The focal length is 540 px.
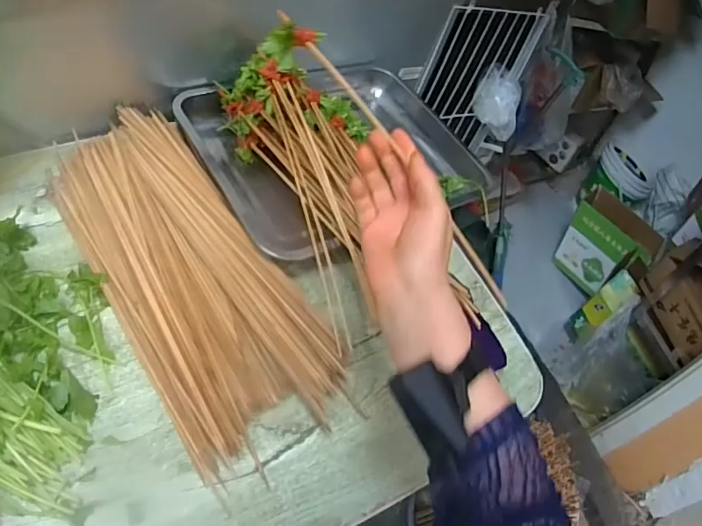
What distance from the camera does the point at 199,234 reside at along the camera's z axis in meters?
0.553

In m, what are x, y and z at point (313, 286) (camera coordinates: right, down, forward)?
(-0.041, 0.026, 0.592)

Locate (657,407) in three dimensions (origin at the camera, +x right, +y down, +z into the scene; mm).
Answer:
(774, 333, 1119)

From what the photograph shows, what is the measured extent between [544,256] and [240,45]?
5.796 ft

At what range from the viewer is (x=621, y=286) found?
1.692 m

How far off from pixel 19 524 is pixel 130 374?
6.85 inches

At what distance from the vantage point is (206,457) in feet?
1.457

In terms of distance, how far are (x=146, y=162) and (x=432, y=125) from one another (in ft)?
1.491

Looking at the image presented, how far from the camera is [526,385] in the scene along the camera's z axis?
622 millimetres

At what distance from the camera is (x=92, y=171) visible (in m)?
0.568

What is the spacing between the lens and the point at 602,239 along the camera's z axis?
6.253ft

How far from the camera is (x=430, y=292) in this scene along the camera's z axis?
39.8 centimetres

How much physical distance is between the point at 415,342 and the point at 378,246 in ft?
0.295

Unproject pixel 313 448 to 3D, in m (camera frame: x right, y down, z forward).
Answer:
(-0.028, 0.175, 0.491)

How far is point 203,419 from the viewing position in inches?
18.30

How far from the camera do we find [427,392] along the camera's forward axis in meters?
0.355
